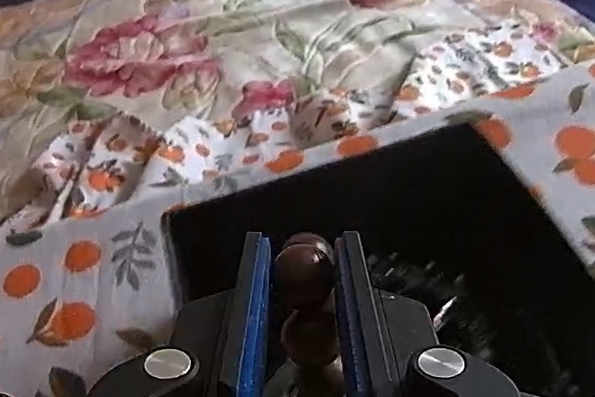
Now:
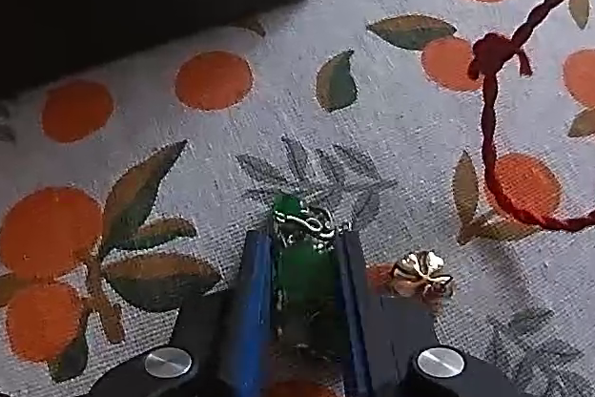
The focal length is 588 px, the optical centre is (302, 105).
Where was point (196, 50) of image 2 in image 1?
out of view
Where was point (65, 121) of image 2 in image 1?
out of view
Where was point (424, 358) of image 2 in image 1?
on the gripper
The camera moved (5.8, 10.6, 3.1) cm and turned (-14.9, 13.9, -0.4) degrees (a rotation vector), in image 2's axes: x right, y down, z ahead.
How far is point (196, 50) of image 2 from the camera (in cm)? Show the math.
In image 1: out of view, so can't triangulate
Estimated depth ≈ 16.7 cm
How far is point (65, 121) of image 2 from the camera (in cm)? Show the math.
In image 1: out of view, so can't triangulate
Estimated depth ≈ 15.0 cm
